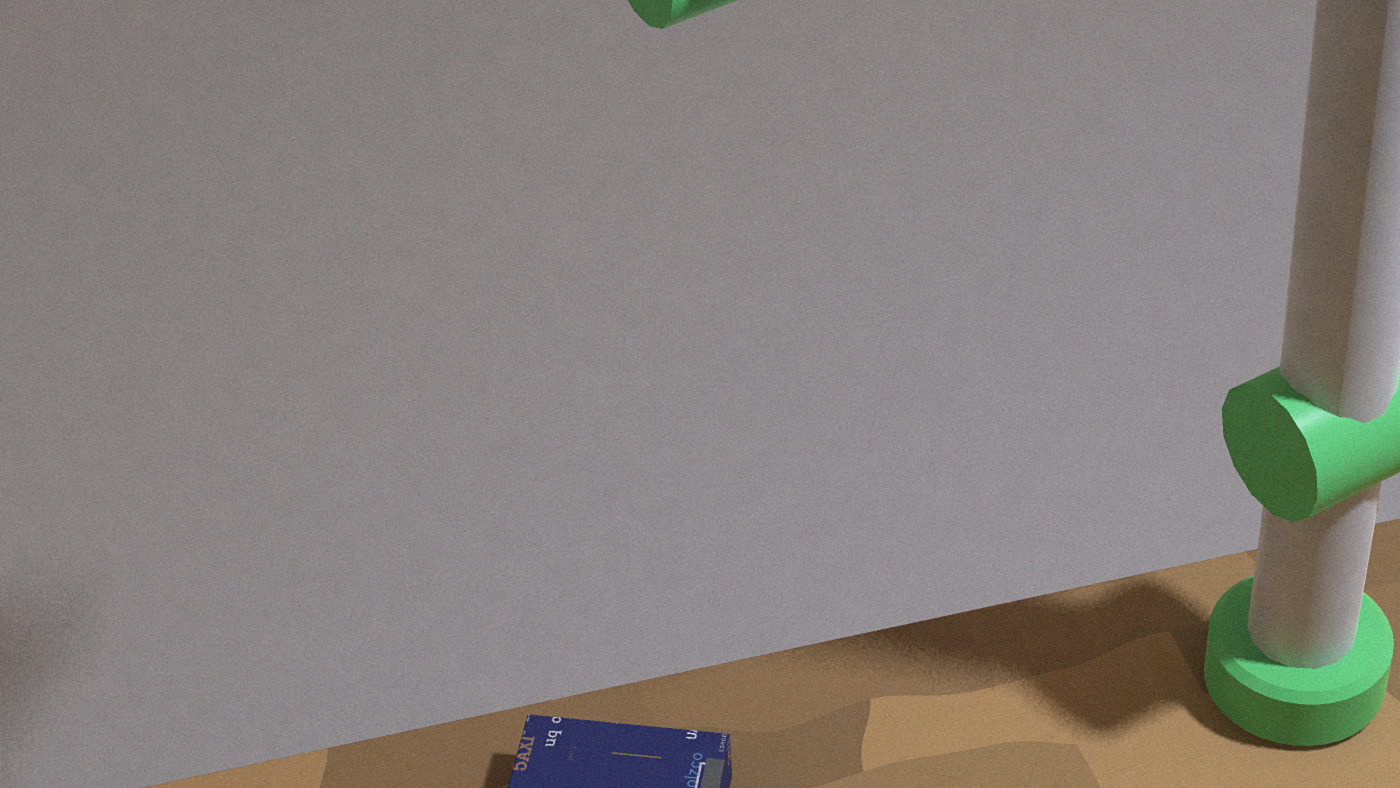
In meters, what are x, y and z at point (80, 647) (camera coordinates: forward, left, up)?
(2.396, 0.528, -0.216)

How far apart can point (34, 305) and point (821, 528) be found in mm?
824

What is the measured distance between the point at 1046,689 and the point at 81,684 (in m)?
1.320

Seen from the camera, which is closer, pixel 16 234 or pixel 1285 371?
pixel 1285 371

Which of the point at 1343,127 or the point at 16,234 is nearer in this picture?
the point at 1343,127

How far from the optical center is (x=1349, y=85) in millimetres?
992

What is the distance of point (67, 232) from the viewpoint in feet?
9.203

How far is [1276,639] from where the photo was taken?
1.187 m

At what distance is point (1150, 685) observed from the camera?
1.234m

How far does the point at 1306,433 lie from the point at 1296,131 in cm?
180.7

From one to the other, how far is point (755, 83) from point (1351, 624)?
1812mm

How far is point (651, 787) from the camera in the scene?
1.169 meters

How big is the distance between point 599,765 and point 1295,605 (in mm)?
298

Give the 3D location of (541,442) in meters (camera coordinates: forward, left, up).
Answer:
(2.554, 0.144, -0.044)

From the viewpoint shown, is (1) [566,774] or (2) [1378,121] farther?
(1) [566,774]

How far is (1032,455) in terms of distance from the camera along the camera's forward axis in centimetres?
251.2

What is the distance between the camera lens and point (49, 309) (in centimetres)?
272.0

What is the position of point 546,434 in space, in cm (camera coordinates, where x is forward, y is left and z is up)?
(256.1, 14.0, -3.7)

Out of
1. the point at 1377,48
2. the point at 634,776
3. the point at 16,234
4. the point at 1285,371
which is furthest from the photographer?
the point at 16,234

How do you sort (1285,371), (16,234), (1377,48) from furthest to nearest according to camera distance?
(16,234)
(1285,371)
(1377,48)

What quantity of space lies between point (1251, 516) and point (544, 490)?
2.042ft

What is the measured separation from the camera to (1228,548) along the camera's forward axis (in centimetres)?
241.9

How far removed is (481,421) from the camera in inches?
101.47
